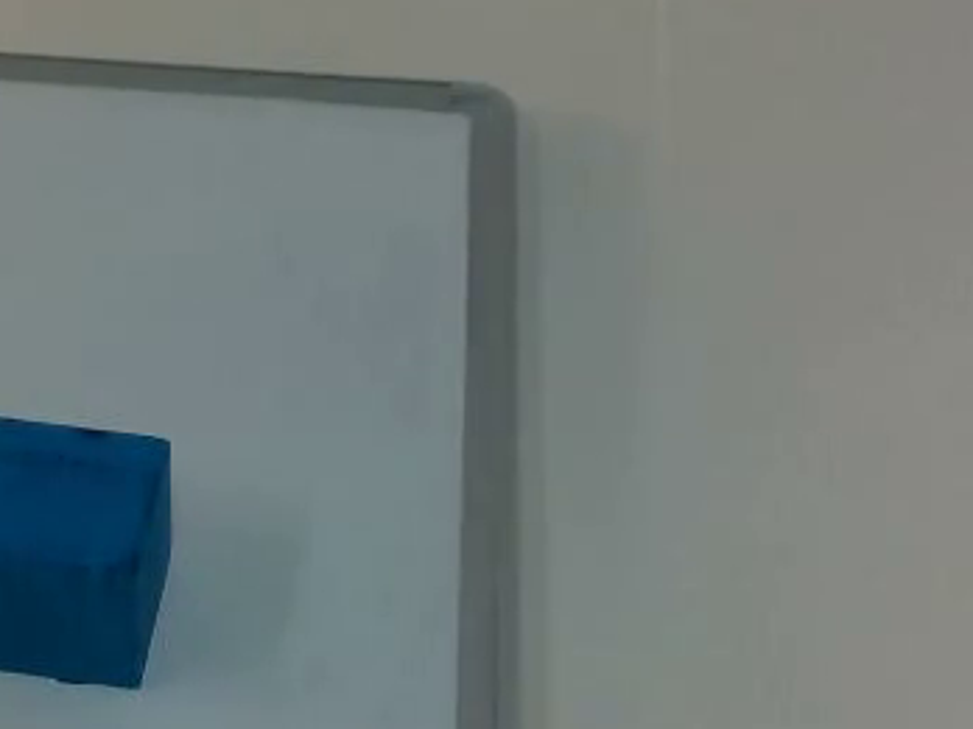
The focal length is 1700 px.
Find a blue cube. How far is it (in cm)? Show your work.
Pixel: (57, 551)
Endpoints: (42, 675), (73, 429)
Size in pixels = sqrt((73 - 42)^2 + (675 - 429)^2) = 248 px
Actual size ≈ 6.6 cm
Depth = focal length * actual size / size in pixels = 1700 * 6.6 / 248 = 45.2 cm
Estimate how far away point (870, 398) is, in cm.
52.9
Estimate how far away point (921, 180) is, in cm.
59.8
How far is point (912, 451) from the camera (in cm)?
51.4
